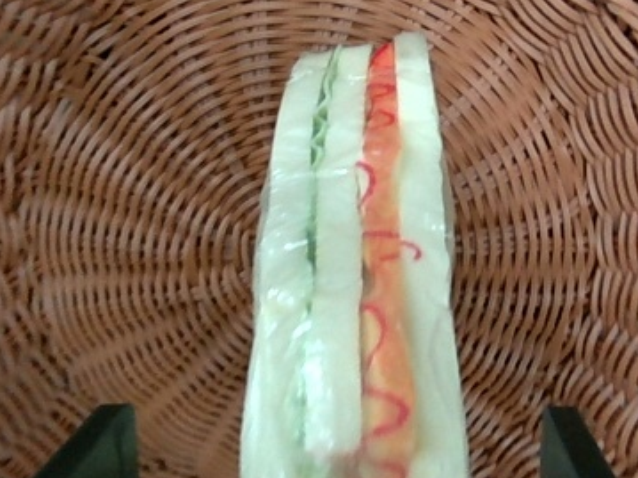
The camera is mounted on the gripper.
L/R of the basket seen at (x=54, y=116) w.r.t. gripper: Left.
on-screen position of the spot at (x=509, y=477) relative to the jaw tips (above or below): Below.
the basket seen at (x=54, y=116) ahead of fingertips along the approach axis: 11 centimetres.
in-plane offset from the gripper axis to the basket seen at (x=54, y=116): Left 11 centimetres, up 7 centimetres.
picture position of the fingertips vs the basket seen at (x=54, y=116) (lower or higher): Lower.
